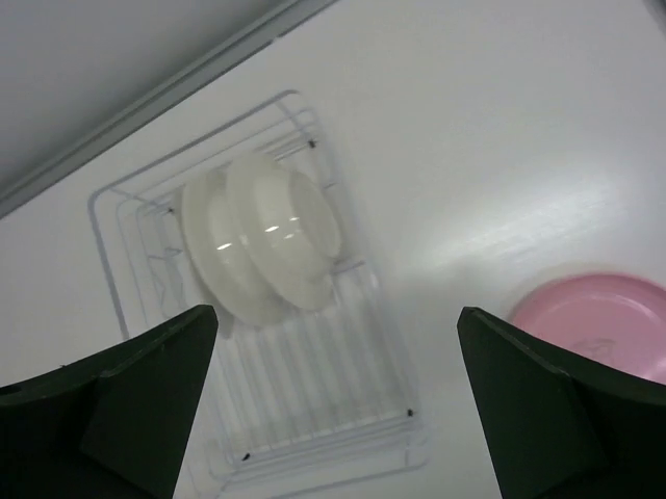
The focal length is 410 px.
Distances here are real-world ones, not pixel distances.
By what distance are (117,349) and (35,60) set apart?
0.59 metres

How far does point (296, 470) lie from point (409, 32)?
0.57 m

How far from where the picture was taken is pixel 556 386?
8.2 centimetres

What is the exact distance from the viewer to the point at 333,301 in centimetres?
52.1

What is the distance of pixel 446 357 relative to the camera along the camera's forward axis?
1.579 feet

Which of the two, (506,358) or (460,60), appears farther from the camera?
(460,60)

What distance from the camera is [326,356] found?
522 mm

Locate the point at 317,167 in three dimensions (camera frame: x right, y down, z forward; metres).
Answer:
(-0.029, -0.112, 0.531)

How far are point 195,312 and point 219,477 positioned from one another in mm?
530

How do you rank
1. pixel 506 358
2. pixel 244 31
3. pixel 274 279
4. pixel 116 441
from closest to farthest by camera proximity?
pixel 116 441, pixel 506 358, pixel 274 279, pixel 244 31

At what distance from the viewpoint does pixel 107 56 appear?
1.803 ft

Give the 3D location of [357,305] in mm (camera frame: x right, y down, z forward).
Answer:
(21, 63, 512)

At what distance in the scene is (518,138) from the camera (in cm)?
46.1

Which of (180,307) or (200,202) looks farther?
(180,307)

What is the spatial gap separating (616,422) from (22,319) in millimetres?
835

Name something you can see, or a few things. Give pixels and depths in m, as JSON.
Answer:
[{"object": "pink plate", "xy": [604, 323], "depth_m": 0.433}, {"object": "rack", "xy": [323, 417], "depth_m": 0.522}, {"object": "standing plates", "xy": [265, 243], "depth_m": 0.365}]

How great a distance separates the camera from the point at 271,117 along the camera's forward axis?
55.2 centimetres

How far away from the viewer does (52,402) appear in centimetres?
6.6
